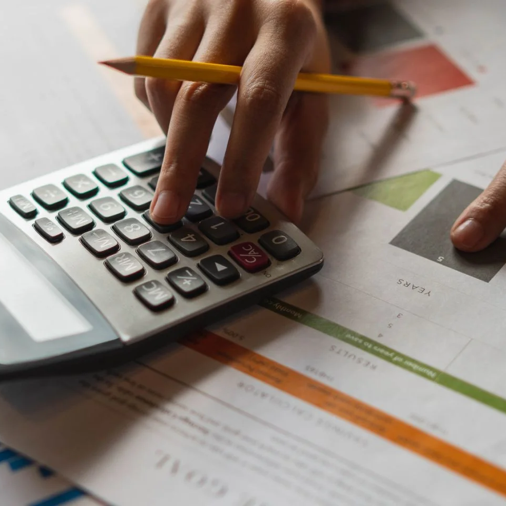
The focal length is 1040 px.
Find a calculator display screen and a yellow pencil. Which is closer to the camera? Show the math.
Calculator display screen: at (10, 277), depth ≈ 40.6 cm
Yellow pencil: at (235, 70), depth ≈ 45.4 cm
Depths: 40.6 < 45.4
Closer: calculator display screen
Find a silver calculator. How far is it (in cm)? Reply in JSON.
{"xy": [82, 264], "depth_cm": 41.8}
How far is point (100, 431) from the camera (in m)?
0.384
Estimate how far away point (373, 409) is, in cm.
39.0
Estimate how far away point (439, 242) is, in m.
0.462
